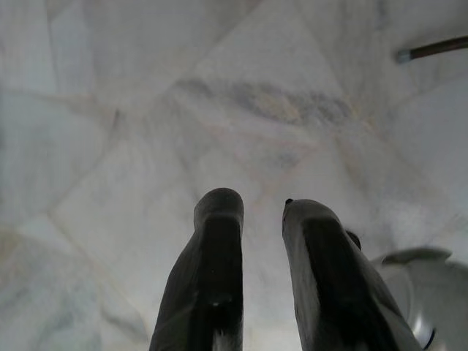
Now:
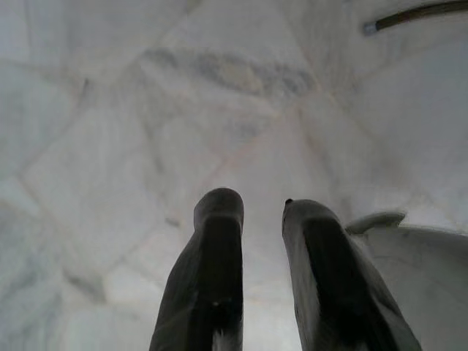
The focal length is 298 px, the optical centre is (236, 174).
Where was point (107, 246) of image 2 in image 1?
[146, 282]
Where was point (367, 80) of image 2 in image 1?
[403, 107]
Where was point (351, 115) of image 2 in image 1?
[389, 142]
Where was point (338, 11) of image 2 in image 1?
[370, 39]
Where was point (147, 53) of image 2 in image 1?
[178, 83]
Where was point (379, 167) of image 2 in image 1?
[420, 194]
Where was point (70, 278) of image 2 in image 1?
[109, 318]
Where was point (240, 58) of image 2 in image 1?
[275, 87]
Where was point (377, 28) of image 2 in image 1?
[412, 57]
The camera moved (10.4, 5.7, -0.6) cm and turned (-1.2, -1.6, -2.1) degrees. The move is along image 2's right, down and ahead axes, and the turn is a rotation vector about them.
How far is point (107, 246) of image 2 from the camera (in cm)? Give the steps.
Match in image 1: (146, 282)
Lens distortion: small
Without the rotation = (146, 282) rotated by (1.2, 1.6, 2.1) degrees = (152, 271)
Disparity in x = 152 − 107 = 45 px
Pixels from centre = 152 − 236 = -84 px
Depth = (focal length × move right − pixels from centre × move ahead) / disparity = (298 × 10.4 − (-84) × (-0.6)) / 45 = (3099.2 − 50.4) / 45 = 3048.8 / 45 = 67.8 cm
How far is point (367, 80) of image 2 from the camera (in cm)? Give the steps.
Match in image 1: (403, 107)
Lens distortion: small
Without the rotation = (403, 107) rotated by (1.2, 1.6, 2.1) degrees = (417, 106)
Disparity in x = 417 − 367 = 50 px
Pixels from centre = 417 − 236 = 181 px
Depth = (focal length × move right − pixels from centre × move ahead) / disparity = (298 × 10.4 − 181 × (-0.6)) / 50 = (3099.2 − (-108.6)) / 50 = 3207.8 / 50 = 64.2 cm
